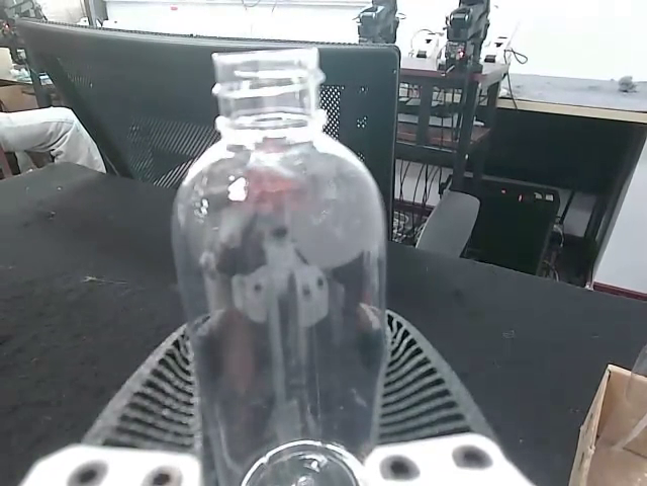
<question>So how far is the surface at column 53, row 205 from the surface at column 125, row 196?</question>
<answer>8.7 centimeters</answer>
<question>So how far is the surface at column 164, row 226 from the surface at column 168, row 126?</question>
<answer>14.2 centimeters</answer>
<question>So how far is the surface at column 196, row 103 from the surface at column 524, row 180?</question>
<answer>117.8 centimeters</answer>
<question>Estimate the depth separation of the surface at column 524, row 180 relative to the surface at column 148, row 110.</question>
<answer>83.2 centimeters</answer>
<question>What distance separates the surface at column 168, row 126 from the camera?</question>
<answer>59.6 centimeters</answer>
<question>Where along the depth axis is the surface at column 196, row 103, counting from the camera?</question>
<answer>54.3 centimeters</answer>
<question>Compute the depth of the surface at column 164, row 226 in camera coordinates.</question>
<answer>54.2 centimeters</answer>
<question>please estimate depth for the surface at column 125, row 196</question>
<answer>61.1 centimeters</answer>
